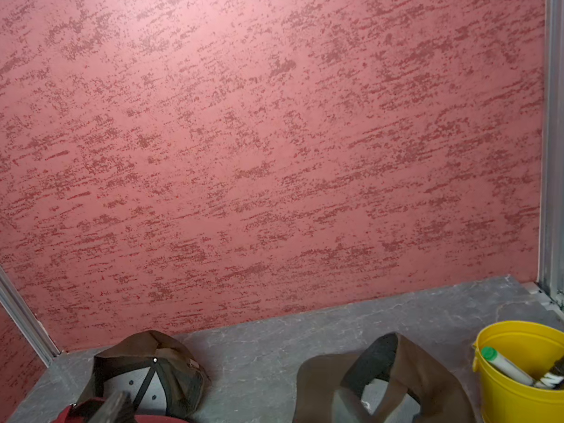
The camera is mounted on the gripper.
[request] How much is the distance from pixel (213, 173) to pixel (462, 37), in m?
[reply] 0.428
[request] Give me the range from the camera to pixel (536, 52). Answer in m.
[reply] 0.525
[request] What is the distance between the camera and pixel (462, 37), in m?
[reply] 0.515
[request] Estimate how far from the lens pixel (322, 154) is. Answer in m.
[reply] 0.577
